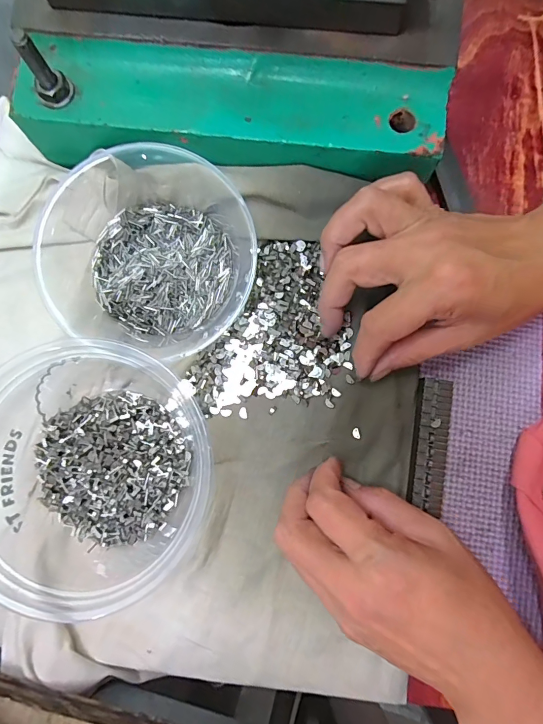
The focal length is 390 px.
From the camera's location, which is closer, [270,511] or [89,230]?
[270,511]

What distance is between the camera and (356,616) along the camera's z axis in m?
0.175

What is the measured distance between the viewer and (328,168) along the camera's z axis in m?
0.243

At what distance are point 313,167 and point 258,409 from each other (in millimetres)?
154

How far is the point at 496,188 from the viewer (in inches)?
11.00

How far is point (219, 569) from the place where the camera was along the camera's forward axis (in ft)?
0.769

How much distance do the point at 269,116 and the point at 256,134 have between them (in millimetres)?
14

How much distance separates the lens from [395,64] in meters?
0.220

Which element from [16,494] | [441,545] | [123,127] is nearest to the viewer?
[441,545]

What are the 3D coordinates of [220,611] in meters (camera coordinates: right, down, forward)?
(-0.030, 0.149, 0.233)

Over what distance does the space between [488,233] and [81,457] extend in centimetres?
25.7

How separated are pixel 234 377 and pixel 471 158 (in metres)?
0.232

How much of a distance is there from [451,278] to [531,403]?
12.5cm

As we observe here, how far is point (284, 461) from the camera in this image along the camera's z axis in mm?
242

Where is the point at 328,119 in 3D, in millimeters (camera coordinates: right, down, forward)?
(34, -142, 229)

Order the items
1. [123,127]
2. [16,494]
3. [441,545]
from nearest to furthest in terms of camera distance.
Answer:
1. [441,545]
2. [123,127]
3. [16,494]

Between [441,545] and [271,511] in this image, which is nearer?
[441,545]

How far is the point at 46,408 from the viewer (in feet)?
0.860

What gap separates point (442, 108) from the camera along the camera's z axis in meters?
0.225

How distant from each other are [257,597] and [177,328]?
0.563 feet

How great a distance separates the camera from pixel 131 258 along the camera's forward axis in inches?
9.89

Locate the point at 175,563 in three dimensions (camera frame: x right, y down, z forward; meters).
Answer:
(-0.058, 0.121, 0.235)

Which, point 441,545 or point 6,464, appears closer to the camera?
point 441,545
